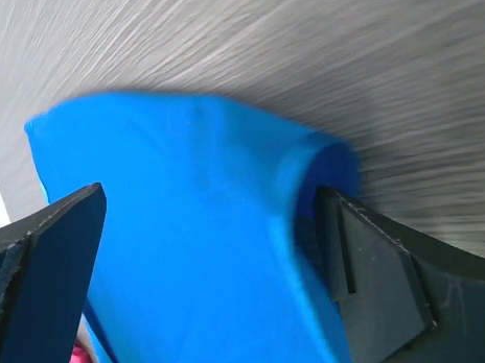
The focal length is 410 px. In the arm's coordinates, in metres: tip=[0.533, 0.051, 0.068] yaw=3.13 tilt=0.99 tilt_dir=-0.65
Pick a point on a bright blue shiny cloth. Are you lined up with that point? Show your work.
Bright blue shiny cloth: pixel (207, 306)
Where the gripper would land if lowered straight down: (252, 180)
Error right in the picture: about -0.066 m
Error up in the picture: about -0.125 m
Picture right, in the arm's axes = (cos(yaw), sin(yaw)) = (cos(3.13), sin(3.13)) = (-1.000, 0.012)
Picture up, in the arm's axes = (-sin(yaw), cos(yaw)) = (-0.012, -1.000)
Move = error right * picture right + error up * picture up = -0.066 * (-1.000, 0.012) + (-0.125) * (-0.012, -1.000) = (0.068, 0.124) m
New position = tip + move = (0.533, 0.051) + (0.068, 0.124) = (0.601, 0.175) m
Distance to move = sqrt(0.068^2 + 0.124^2) = 0.141 m
Lined up (within 0.02 m)? 0.141 >= 0.02, so no
